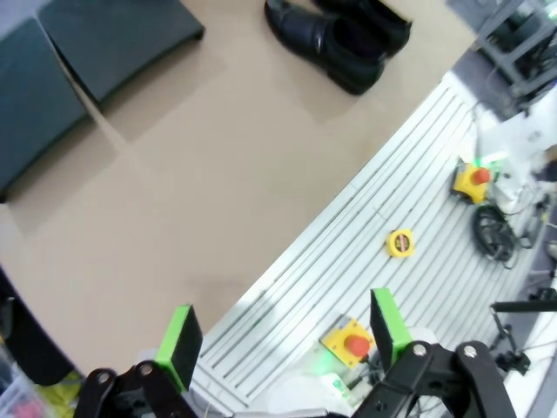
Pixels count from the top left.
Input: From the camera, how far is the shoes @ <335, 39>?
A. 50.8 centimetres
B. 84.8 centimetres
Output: A.
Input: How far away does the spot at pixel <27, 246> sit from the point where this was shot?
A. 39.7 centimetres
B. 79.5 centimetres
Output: A.
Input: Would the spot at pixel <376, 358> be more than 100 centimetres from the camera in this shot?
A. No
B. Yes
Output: A.
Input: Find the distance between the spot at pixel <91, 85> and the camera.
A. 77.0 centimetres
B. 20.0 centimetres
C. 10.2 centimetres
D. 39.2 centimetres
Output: D.
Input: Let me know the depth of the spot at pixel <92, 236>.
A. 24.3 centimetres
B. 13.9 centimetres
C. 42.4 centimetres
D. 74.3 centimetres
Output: C.
